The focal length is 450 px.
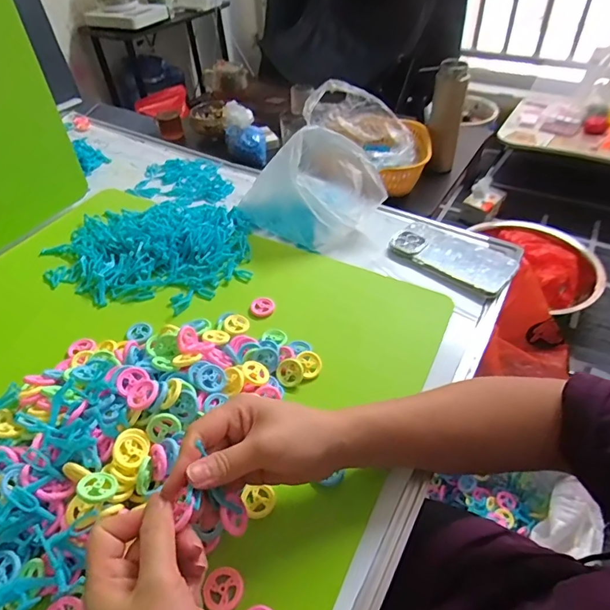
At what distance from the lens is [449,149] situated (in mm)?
945

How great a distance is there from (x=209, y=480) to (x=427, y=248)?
43.3 centimetres

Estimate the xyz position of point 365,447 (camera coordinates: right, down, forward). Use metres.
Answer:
(0.048, 0.114, 0.362)

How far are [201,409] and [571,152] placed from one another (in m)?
1.379

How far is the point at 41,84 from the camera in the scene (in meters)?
0.593

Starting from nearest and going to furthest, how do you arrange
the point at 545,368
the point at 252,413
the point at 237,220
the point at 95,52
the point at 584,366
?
the point at 252,413 < the point at 237,220 < the point at 545,368 < the point at 584,366 < the point at 95,52

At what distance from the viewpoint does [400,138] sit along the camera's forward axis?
88.2cm

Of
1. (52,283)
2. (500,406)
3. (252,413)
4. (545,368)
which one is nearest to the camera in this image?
(252,413)

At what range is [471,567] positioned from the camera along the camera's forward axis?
0.425 meters

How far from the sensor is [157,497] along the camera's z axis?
0.305m

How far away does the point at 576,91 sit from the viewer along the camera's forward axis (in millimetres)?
1617

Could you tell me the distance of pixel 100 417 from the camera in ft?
1.304

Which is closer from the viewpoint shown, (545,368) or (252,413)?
(252,413)

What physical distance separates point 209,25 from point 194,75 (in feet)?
0.864

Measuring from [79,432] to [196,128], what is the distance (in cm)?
85.2

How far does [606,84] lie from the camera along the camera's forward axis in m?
1.436

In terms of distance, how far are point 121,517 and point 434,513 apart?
1.143 feet

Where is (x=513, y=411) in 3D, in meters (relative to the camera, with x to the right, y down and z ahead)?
(0.179, 0.092, 0.388)

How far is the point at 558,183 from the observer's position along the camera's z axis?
1787 mm

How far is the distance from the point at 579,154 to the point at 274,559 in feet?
4.593

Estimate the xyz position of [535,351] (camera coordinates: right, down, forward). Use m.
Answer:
(0.492, 0.098, 0.959)

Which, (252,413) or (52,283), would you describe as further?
(52,283)

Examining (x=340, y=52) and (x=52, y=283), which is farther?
(x=340, y=52)
